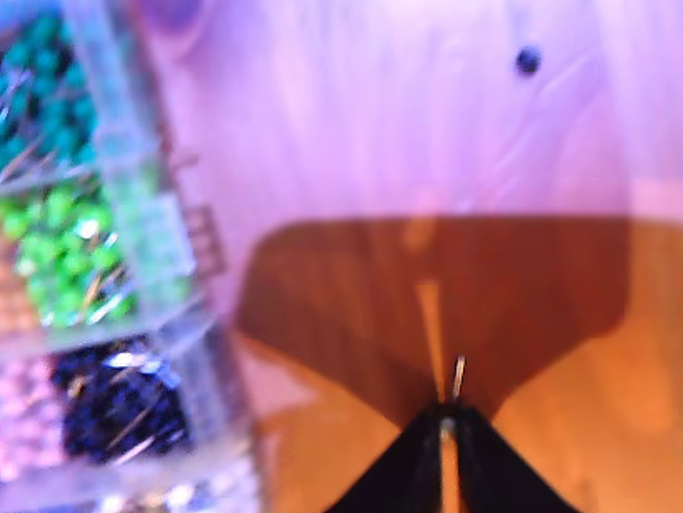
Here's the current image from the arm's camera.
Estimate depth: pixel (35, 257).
12.8 cm

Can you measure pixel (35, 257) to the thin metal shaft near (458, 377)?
7.2 cm

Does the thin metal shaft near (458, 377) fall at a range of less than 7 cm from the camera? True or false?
false

